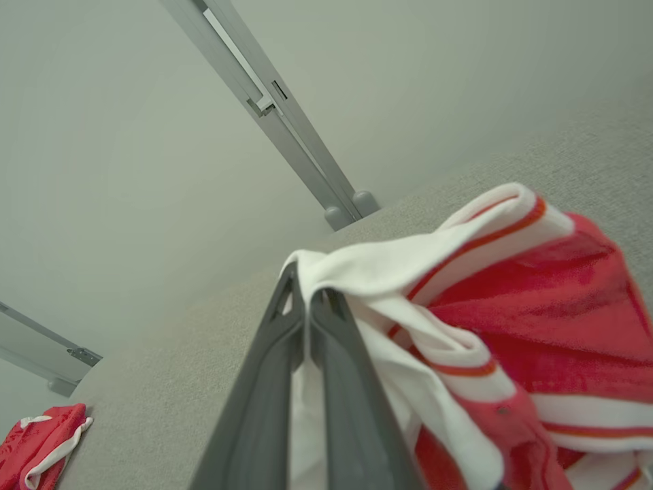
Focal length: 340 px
Along the optical axis, the surface at (98,263) is offset behind the surface at (618,91) by 48 centimeters.
From the viewpoint of this photo, the surface at (642,199) is 23 centimeters away.
The surface at (618,91) lies at a distance from the surface at (545,56) of about 27 centimeters.
For the surface at (469,25) versus the surface at (272,165), the deeper object is the surface at (272,165).
